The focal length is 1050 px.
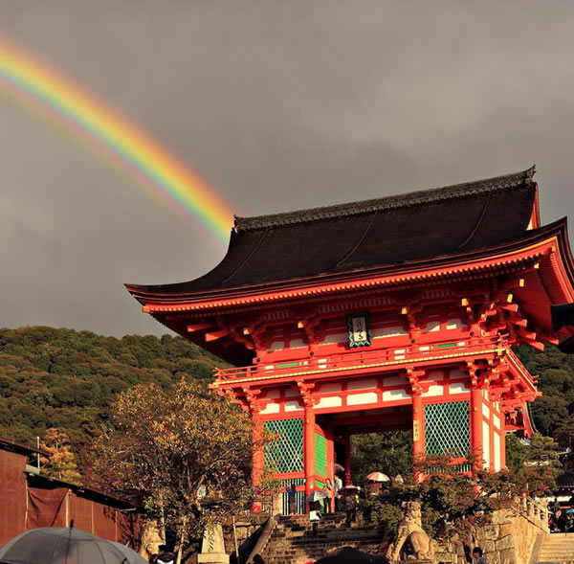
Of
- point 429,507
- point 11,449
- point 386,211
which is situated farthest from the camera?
point 386,211

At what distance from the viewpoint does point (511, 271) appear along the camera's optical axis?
3447 cm

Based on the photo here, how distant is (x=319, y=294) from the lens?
36344mm

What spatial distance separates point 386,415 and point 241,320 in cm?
652

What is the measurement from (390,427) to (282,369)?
6.19m

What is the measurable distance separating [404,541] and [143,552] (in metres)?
7.32

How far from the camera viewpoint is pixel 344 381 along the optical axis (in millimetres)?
37469

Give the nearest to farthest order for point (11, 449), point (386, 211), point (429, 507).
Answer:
point (11, 449) < point (429, 507) < point (386, 211)

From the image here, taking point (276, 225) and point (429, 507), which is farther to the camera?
point (276, 225)

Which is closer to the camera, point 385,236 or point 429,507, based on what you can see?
point 429,507

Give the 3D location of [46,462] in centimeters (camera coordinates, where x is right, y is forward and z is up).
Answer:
(-1714, 7462, -1288)

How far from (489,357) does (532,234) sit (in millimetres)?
4283

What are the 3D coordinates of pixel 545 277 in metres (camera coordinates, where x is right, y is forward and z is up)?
(9.06, 36.66, 0.17)

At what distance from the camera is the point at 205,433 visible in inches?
1170

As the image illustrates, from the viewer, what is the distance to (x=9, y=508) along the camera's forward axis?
24.3m

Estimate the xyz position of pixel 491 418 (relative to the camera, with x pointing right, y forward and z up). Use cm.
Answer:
(727, 3728, -487)

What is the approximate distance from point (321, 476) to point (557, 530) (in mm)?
9322

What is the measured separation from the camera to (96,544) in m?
13.7

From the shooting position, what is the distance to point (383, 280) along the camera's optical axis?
3528 cm

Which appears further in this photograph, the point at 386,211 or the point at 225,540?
the point at 386,211

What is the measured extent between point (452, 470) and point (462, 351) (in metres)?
4.87

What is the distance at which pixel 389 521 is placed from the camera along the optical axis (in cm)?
2917

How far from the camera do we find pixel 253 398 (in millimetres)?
37812
